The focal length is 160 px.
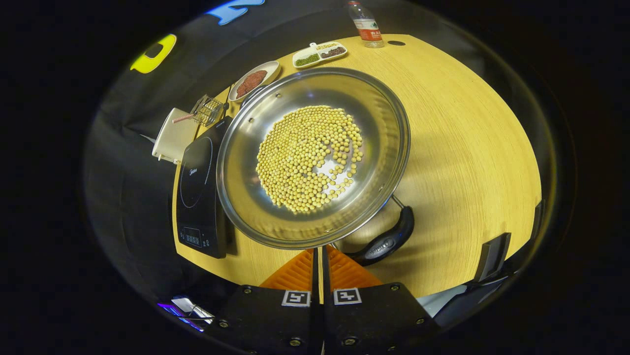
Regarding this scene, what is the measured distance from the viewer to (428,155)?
178 millimetres

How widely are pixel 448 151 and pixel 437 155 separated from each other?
0.076 ft

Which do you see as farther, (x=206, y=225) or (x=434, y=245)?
(x=206, y=225)

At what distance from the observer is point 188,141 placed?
0.43m

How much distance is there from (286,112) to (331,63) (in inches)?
9.18

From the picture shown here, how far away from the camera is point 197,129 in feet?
1.56

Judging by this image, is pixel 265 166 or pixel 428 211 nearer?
pixel 428 211

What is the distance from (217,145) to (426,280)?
463 mm

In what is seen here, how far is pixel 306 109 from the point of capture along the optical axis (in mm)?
237

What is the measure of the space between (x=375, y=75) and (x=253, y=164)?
32.0 cm

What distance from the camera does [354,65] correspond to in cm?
27.0

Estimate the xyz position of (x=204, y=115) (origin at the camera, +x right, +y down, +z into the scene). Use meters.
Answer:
(-0.363, -0.244, 0.374)

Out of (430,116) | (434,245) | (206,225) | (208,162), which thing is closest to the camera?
(434,245)

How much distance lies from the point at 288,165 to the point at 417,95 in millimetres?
270

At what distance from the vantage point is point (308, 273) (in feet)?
0.31

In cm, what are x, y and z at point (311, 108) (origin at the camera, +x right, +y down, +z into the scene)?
(-0.6, -13.5, 23.4)

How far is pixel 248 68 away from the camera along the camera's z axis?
1.449 feet

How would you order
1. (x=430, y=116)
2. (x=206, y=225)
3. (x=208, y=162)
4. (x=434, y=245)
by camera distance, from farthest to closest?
(x=208, y=162), (x=206, y=225), (x=430, y=116), (x=434, y=245)

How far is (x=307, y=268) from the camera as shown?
0.10 meters

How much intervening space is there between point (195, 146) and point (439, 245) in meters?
0.57

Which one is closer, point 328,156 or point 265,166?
point 328,156

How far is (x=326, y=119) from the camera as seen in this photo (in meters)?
0.22

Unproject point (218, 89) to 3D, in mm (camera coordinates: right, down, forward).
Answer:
(-467, -501, 526)
